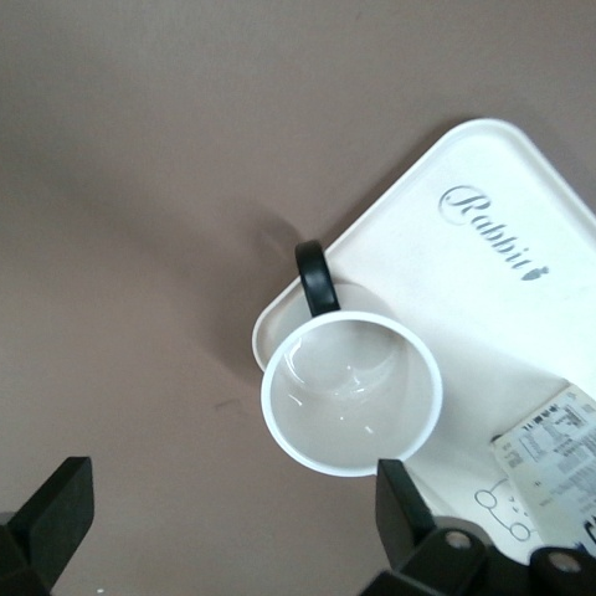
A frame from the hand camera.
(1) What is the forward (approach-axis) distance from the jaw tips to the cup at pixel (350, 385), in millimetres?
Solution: 179 mm
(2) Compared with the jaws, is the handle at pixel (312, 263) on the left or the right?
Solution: right
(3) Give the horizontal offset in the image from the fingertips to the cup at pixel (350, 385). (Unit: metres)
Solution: right by 0.071 m
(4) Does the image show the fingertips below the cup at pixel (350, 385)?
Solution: yes
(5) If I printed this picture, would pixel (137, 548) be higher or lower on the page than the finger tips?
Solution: lower
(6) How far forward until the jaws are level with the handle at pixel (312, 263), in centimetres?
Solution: 9.3 cm
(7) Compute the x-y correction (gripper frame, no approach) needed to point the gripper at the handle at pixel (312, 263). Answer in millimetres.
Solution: right by 35 mm; up by 75 mm
